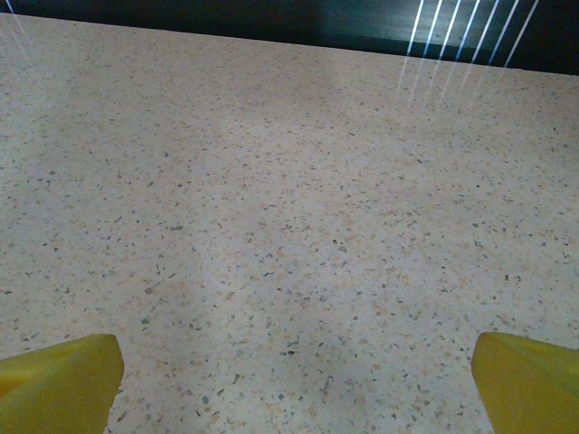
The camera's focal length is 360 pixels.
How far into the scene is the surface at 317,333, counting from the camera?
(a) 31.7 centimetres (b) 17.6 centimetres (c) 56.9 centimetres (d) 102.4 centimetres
b

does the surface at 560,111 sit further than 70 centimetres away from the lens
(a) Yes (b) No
b

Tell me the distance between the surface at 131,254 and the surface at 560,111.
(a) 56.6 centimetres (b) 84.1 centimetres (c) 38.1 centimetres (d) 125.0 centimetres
c

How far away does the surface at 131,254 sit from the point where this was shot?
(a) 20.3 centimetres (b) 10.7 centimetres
a

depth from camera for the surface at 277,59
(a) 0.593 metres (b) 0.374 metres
b

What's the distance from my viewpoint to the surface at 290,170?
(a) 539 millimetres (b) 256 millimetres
b

